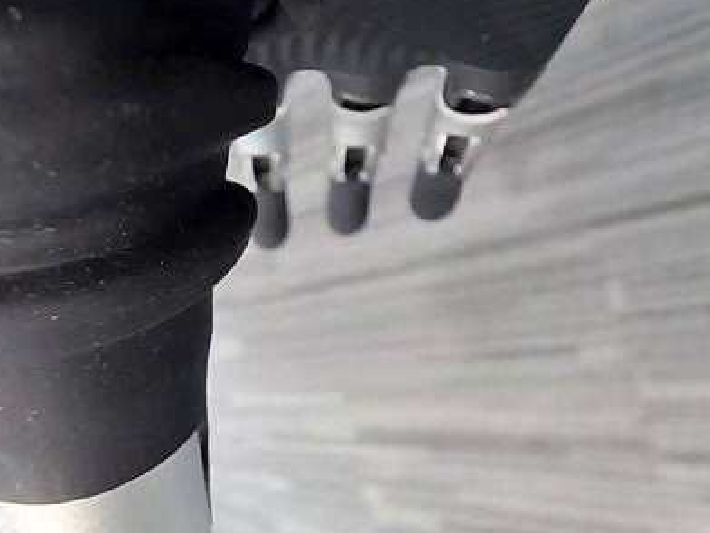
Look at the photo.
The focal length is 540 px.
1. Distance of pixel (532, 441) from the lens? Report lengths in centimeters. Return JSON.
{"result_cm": 66}
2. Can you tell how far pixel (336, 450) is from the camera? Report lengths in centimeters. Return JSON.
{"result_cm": 89}
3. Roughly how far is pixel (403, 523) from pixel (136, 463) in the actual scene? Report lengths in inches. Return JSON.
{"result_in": 35}
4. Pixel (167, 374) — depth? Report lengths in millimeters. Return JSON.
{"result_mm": 64}
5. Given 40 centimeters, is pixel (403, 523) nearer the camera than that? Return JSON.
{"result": false}
